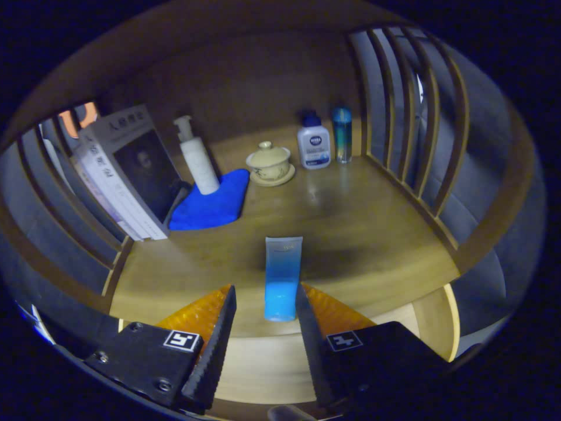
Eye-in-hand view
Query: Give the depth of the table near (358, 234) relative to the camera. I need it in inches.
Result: 9.4
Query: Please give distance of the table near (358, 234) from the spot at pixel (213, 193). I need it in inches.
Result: 10.8
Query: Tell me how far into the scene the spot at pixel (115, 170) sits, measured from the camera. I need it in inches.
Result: 7.2
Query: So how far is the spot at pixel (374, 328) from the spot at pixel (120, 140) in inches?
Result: 14.7
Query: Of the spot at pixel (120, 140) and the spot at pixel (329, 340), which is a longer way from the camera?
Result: spot at pixel (120, 140)
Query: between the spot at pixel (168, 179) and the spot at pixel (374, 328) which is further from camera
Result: spot at pixel (168, 179)
